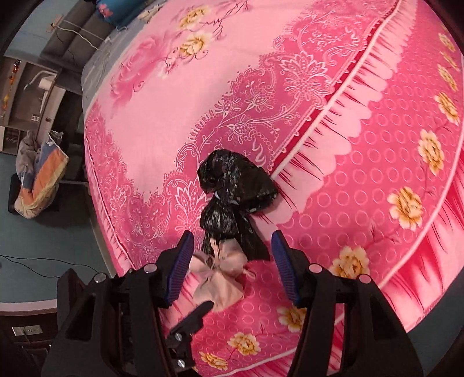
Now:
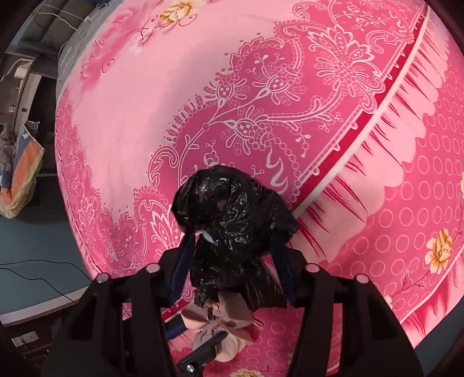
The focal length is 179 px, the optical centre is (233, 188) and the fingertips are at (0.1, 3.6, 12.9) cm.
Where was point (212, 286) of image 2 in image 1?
[216, 232]
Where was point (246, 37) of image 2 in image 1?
[241, 69]
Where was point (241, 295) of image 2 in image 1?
[236, 240]
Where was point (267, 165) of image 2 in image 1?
[253, 149]
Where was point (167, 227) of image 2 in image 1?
[187, 197]
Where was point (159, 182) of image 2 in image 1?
[183, 167]
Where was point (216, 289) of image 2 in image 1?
[218, 238]
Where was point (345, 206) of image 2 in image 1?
[306, 170]
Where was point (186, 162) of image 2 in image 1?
[203, 152]
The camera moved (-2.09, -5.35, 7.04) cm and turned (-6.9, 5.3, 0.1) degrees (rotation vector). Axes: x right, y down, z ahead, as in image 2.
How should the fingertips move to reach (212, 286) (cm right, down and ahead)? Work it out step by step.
In image 1: (216, 232)
Lens distortion: too large to triangulate
Estimated depth ≈ 11.6 cm
Right of the camera ≈ -1.5 cm
Down from the camera ≈ 7.2 cm
Offset = (right, down, depth) − fingertips = (-1.5, 7.2, 11.6) − (0.1, 3.6, 12.9) = (-1.6, 3.6, -1.3) cm
Would the fingertips close on that exact spot? no
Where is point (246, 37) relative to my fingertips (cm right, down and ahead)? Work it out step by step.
In image 1: (241, 69)
Lens distortion: too large to triangulate
Estimated depth ≈ 13.0 cm
Right of the camera ≈ 1.3 cm
Down from the camera ≈ -15.0 cm
Offset = (right, down, depth) − fingertips = (1.3, -15.0, 13.0) − (0.1, 3.6, 12.9) = (1.2, -18.6, 0.1) cm
Would the fingertips close on that exact spot? no
